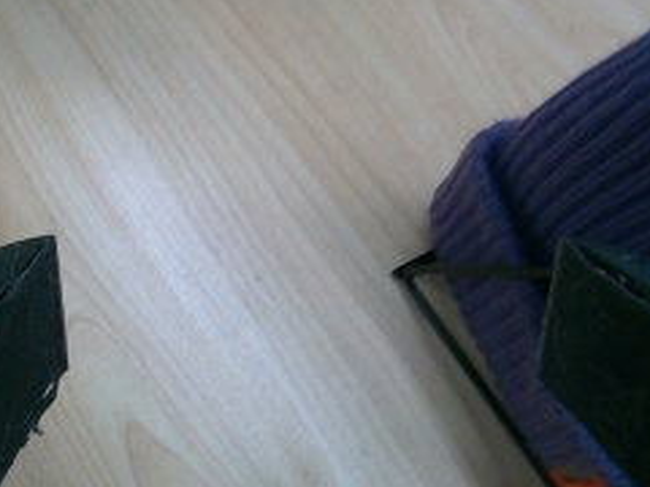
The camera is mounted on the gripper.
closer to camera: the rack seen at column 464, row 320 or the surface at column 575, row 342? The surface at column 575, row 342.
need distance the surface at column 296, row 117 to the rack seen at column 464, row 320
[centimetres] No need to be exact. I'd say 11 cm.
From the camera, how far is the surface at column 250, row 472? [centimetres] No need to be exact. Roughly 19 cm.
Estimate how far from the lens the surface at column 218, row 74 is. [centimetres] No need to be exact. That's 26 cm.
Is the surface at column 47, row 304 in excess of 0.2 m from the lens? No.
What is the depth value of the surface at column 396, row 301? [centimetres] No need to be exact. 23 cm or so.
